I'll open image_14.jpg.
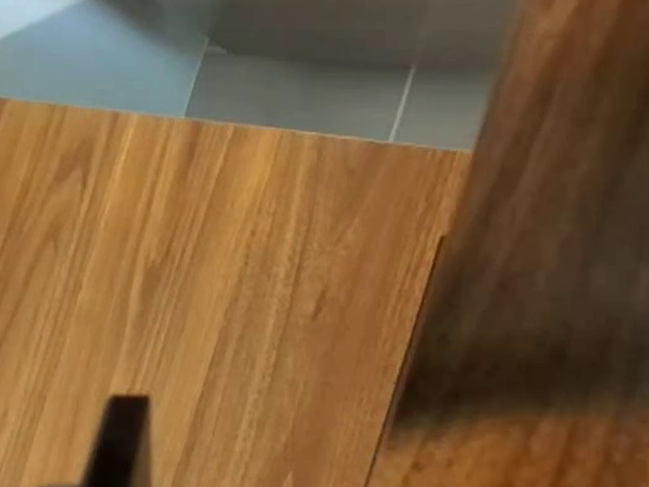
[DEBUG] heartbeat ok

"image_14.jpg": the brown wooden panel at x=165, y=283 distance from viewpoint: 56.4 cm
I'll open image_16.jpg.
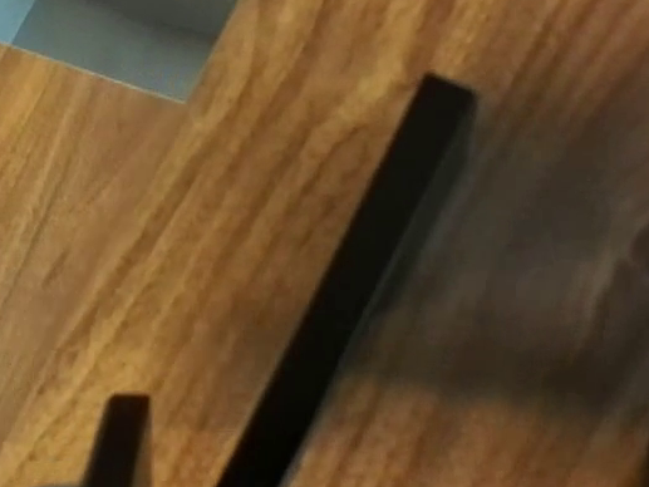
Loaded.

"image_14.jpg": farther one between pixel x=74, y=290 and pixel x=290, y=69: pixel x=290, y=69
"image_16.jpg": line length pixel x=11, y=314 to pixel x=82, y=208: 5.9 cm
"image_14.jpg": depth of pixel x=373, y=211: 50.1 cm
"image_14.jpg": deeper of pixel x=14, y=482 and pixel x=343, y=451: pixel x=14, y=482
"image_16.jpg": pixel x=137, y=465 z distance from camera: 12.9 cm
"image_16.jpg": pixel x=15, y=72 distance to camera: 46.6 cm
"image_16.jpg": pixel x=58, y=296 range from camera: 40.5 cm
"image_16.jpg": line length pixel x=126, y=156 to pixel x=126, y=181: 1.3 cm
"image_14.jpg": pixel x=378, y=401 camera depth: 46.6 cm
